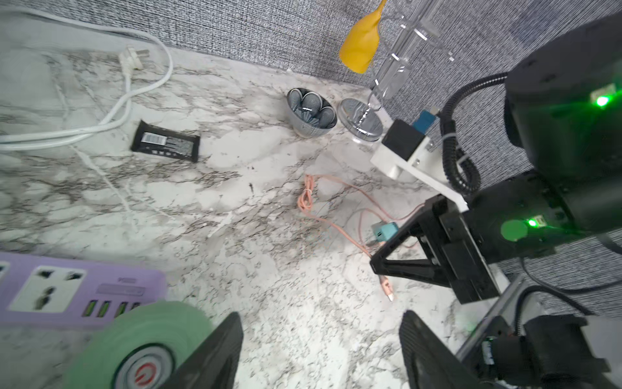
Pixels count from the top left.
lateral correction for the mint-green meat grinder at (141,346): left
required lateral move for the small connector at (387,289): right
gap fingertips the purple power strip at (67,289) (inches): 9
forward reach from the gripper tips to the small connector at (387,289) (inches): 8
